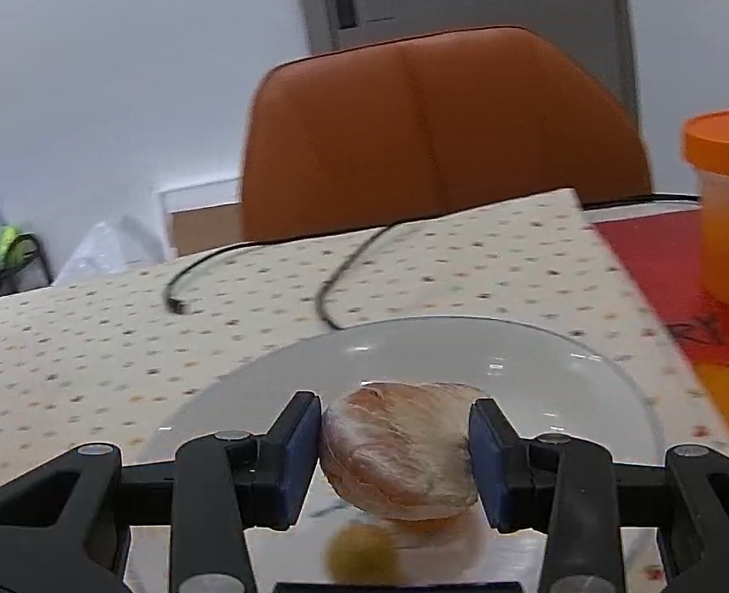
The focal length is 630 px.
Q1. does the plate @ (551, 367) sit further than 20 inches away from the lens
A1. no

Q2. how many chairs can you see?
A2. there's one chair in view.

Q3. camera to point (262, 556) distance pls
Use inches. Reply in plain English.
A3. The distance between the camera and point (262, 556) comes out to 9.3 inches.

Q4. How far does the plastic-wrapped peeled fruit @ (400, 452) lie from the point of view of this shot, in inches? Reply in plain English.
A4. Along the camera's viewing axis, the plastic-wrapped peeled fruit @ (400, 452) is 4.9 inches out.

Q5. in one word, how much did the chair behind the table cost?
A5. unknown

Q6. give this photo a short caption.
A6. gripper holding a wrapped item above a plate

